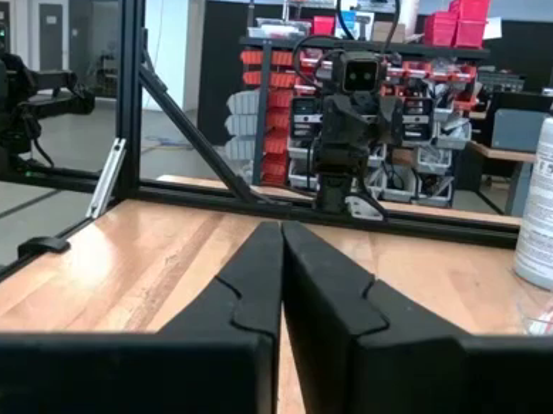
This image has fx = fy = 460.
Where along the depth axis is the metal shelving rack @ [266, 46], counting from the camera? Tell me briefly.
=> Around 2.644 m.
